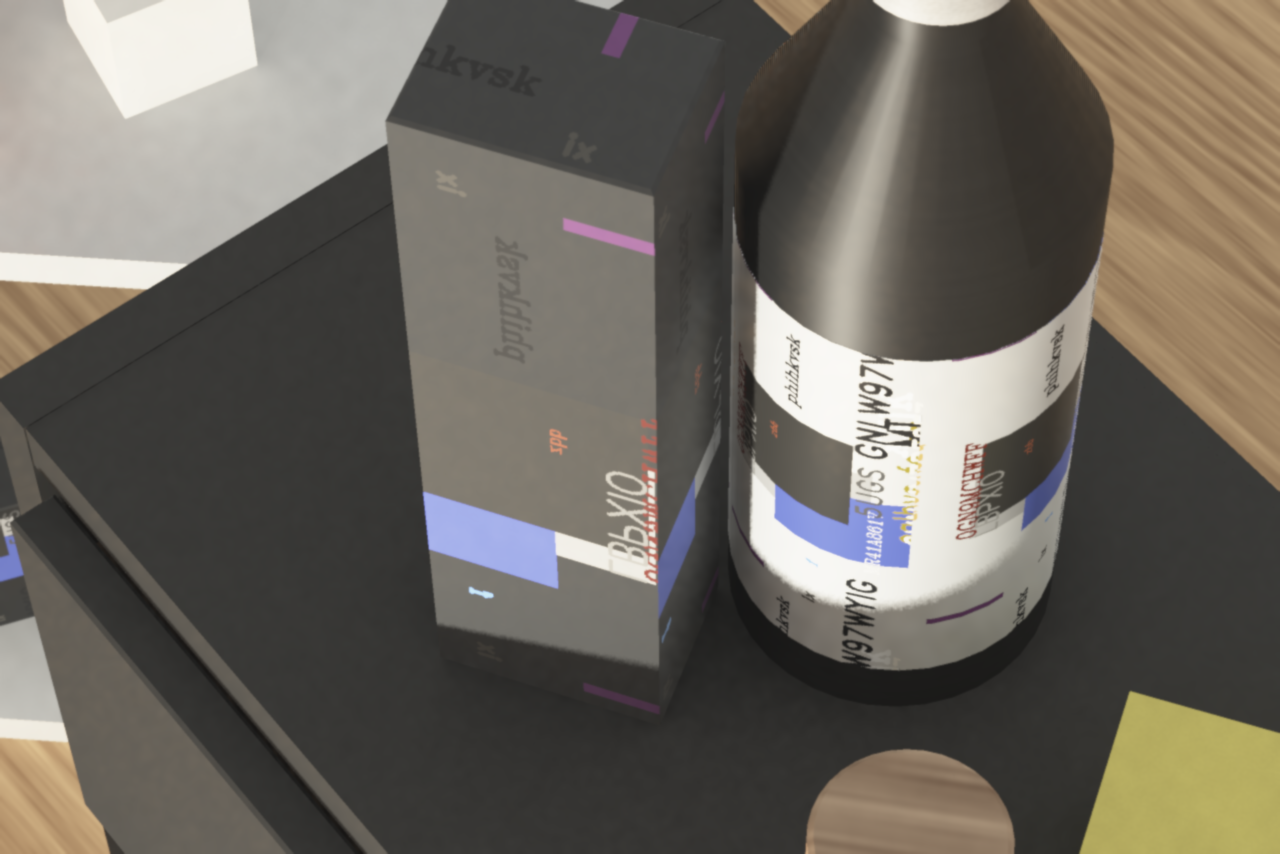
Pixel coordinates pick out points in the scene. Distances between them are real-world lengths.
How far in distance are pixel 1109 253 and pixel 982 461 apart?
91.4 cm

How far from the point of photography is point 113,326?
2.805ft

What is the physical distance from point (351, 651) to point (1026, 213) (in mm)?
203

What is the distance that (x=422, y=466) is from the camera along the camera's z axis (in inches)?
29.34

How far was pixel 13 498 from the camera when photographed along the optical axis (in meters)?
1.449

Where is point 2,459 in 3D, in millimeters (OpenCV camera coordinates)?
(-244, 12, 1459)

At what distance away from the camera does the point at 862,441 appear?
719 mm

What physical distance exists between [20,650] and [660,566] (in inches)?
31.42

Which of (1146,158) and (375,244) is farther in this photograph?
(1146,158)

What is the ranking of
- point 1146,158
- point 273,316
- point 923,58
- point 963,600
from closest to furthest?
point 923,58
point 963,600
point 273,316
point 1146,158

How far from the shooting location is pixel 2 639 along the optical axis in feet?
4.939

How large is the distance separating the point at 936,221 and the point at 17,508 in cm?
83.2

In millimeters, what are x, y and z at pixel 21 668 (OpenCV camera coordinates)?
(-243, 95, 1498)

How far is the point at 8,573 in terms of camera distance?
1.481m

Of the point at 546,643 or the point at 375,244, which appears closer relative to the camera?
the point at 546,643

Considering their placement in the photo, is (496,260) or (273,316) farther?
(273,316)

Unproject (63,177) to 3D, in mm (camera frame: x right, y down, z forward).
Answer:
(-189, -82, 1249)

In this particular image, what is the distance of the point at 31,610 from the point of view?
4.942 ft

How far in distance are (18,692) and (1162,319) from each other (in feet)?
1.642

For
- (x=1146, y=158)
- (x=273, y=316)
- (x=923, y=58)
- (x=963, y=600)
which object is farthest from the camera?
(x=1146, y=158)

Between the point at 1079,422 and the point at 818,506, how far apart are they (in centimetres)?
11.4

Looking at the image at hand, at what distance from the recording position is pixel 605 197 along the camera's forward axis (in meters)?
0.653

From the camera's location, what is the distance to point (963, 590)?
76.4 cm
